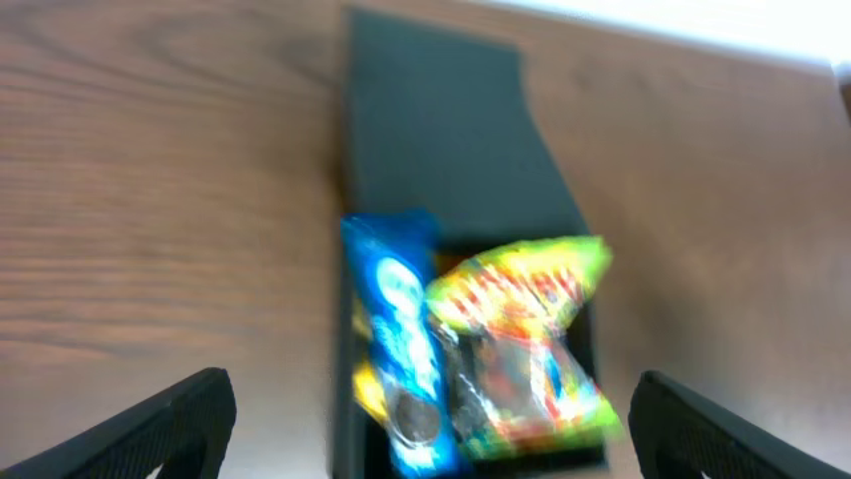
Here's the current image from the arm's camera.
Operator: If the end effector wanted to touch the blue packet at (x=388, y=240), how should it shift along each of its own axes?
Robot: left: 2.5 cm, then down: 4.6 cm, then forward: 17.1 cm
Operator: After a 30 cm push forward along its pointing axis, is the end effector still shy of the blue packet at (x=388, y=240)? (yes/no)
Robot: no
